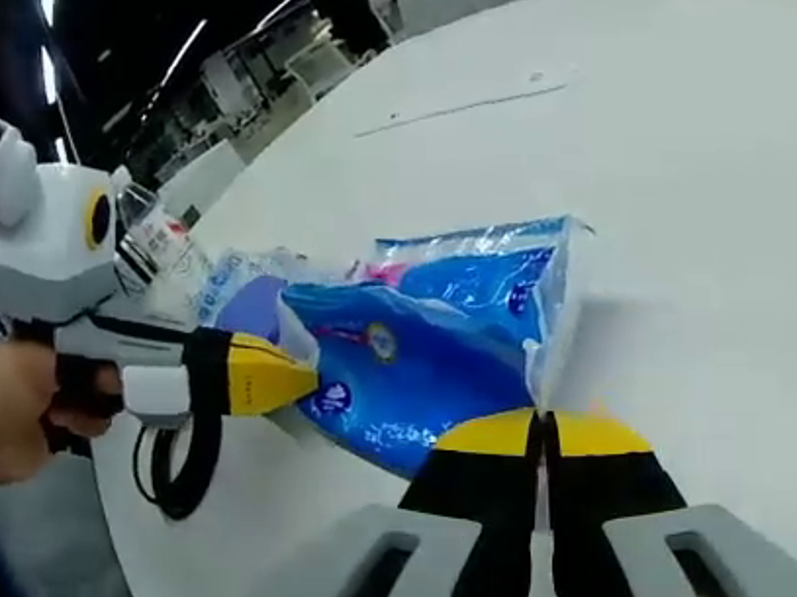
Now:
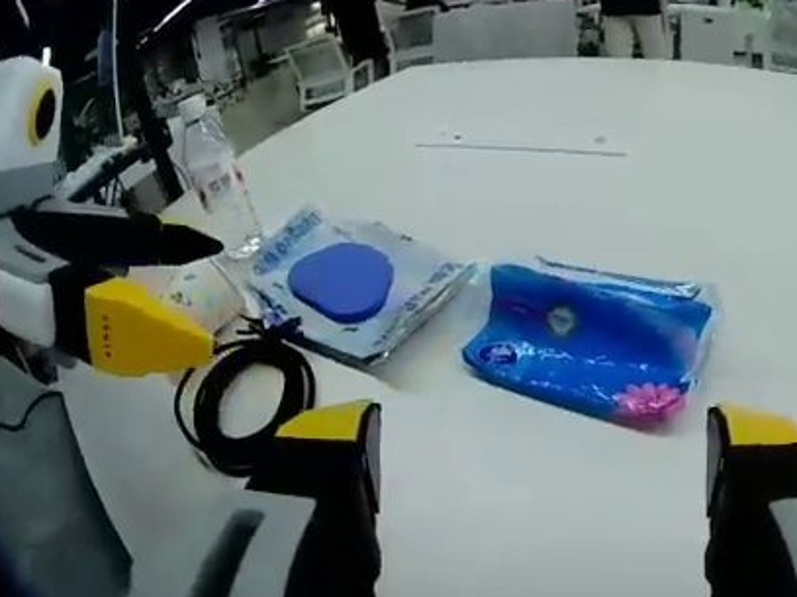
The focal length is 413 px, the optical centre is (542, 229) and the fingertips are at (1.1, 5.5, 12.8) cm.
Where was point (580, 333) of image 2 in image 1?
[406, 353]
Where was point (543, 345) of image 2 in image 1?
[374, 375]
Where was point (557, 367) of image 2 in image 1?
[392, 401]
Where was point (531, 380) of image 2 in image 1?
[365, 430]
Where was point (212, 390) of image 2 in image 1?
[161, 448]
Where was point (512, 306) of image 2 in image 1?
[334, 332]
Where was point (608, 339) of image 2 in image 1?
[434, 355]
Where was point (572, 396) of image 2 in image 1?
[385, 446]
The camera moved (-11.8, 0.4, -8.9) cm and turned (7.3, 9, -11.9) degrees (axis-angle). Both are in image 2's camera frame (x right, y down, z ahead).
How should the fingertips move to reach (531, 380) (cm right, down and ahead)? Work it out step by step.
In image 1: (365, 430)
Lens distortion: too large to triangulate
Depth by eye ≈ 21.6 cm
Right of the camera ≈ -0.6 cm
Down from the camera ≈ 8.3 cm
From the fingertips = (right, down, depth) − fingertips = (-0.6, 8.3, 21.6) − (1.1, 5.5, 12.8) = (-1.7, 2.8, 8.8) cm
Between the fingers? no
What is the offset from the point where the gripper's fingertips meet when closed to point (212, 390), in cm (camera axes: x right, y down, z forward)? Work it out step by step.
In image 1: (161, 448)
Lens distortion: too large to triangulate
Depth by eye ≈ 20.2 cm
Right of the camera ≈ -23.0 cm
Down from the camera ≈ 11.3 cm
From the fingertips = (right, down, depth) − fingertips = (-23.0, 11.3, 20.2) − (1.1, 5.5, 12.8) = (-24.1, 5.8, 7.4) cm
Between the fingers? no
